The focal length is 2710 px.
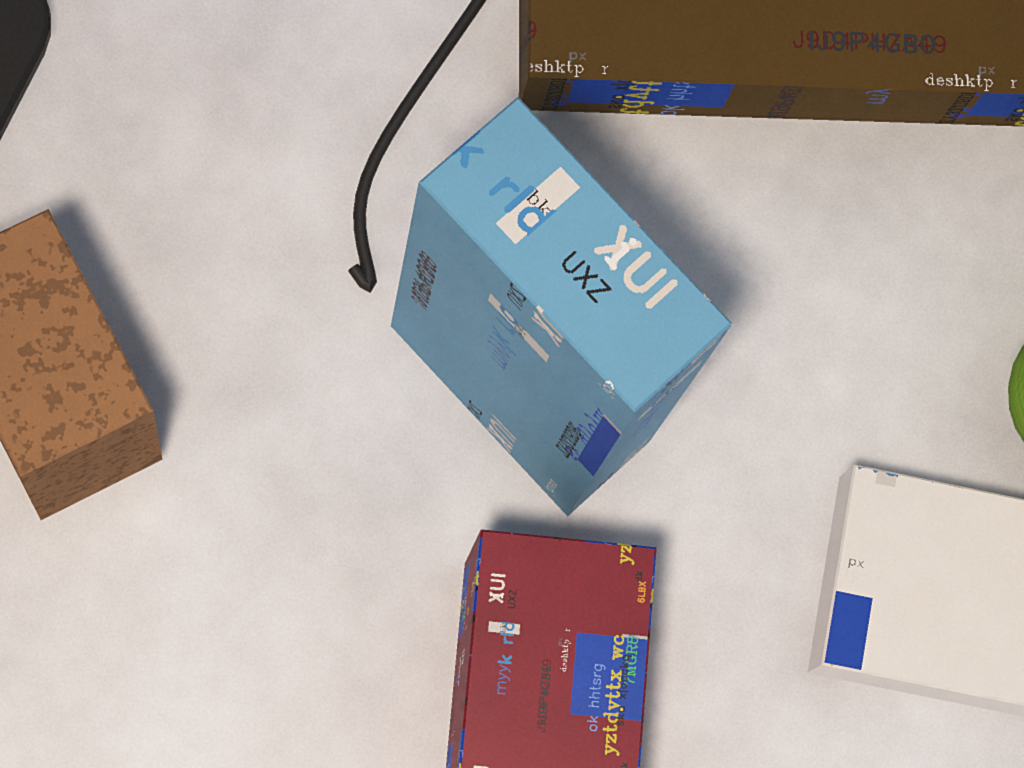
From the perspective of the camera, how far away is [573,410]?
0.85 m

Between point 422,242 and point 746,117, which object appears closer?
point 422,242

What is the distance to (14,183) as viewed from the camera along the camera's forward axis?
971 millimetres

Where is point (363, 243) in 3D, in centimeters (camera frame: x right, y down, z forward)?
(-5.3, -5.1, 97.3)

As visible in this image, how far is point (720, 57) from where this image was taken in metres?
0.97

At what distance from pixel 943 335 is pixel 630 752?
0.22 metres

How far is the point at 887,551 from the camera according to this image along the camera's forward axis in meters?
0.94

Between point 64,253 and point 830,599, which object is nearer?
point 64,253

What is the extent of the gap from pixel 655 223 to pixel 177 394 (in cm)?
18.5

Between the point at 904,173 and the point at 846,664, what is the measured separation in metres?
0.19

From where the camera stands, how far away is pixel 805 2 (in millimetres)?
973

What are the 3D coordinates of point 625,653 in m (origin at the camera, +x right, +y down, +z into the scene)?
(0.037, 0.088, 0.880)

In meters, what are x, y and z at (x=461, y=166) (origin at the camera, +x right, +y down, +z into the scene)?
(-0.015, -0.064, 0.800)

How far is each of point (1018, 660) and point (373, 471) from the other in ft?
0.77

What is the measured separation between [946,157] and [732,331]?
0.11 m

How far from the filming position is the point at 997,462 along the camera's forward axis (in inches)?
38.65

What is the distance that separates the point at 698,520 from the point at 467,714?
138mm

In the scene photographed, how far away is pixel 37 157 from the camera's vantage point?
0.97m

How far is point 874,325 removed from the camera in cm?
98.9

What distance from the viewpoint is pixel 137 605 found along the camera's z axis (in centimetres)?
94.2
